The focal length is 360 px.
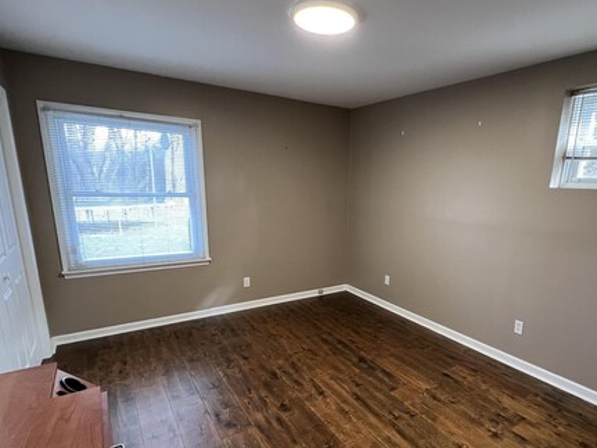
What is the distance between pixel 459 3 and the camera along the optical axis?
186 centimetres

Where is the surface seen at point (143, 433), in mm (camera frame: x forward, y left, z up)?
(2209, 921, -1281)

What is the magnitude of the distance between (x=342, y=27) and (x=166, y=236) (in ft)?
8.66

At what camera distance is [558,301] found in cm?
240

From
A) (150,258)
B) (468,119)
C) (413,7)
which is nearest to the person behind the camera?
(413,7)

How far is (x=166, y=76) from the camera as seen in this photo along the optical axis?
12.1 feet

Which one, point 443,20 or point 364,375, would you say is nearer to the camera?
point 443,20

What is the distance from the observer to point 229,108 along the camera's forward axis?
157 inches

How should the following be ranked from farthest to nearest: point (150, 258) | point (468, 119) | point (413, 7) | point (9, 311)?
point (150, 258)
point (468, 119)
point (9, 311)
point (413, 7)

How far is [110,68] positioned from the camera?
3524 millimetres

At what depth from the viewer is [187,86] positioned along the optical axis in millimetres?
3791

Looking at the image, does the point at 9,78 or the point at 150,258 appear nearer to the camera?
the point at 9,78

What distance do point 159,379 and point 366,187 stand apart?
3.05 m

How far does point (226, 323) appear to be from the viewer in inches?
153

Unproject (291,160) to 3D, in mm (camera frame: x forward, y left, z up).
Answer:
(4400, 36, 727)

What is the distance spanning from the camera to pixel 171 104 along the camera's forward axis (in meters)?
3.74

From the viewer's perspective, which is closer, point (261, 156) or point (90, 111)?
point (90, 111)

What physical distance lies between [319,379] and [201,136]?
2.62 metres

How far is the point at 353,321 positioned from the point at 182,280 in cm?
188

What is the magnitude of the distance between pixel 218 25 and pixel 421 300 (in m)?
2.98

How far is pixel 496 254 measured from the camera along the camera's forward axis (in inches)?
113

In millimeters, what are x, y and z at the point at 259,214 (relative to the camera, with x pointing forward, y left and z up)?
(4287, 405, 85)

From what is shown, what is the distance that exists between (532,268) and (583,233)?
0.46 metres
